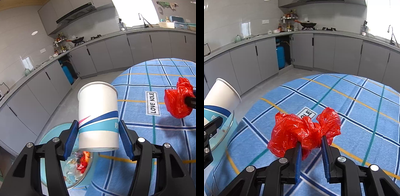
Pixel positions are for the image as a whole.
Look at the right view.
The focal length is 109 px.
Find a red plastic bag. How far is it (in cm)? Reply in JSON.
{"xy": [301, 130], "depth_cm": 11.0}
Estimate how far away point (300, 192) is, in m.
0.129
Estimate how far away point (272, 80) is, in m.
1.713
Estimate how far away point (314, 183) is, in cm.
14.1
